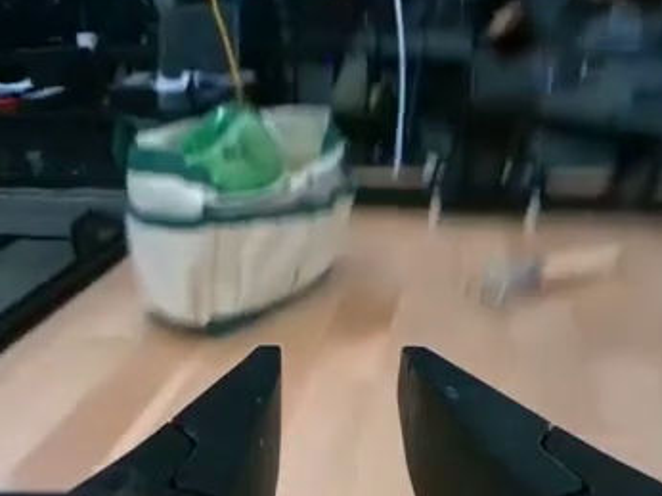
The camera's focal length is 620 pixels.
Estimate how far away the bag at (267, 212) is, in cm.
50.4
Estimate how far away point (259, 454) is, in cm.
7.6
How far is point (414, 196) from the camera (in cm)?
76.9
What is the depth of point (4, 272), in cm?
275.5
